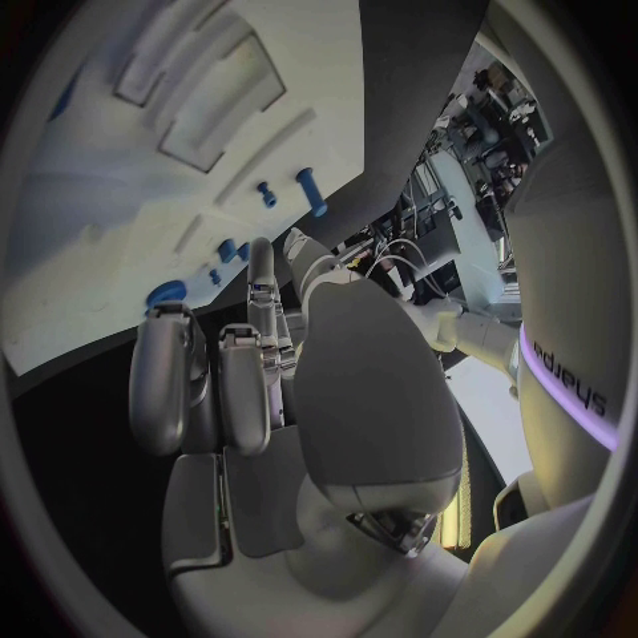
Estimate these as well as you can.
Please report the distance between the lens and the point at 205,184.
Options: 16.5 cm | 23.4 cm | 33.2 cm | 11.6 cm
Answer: 11.6 cm
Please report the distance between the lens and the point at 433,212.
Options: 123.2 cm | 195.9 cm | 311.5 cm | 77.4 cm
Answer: 123.2 cm
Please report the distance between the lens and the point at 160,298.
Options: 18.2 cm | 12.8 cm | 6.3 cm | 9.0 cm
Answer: 18.2 cm
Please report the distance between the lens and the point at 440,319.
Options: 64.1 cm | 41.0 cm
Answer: 41.0 cm
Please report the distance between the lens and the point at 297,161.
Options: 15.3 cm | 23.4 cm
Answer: 15.3 cm
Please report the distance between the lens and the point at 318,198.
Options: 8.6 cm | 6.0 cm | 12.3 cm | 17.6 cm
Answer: 17.6 cm
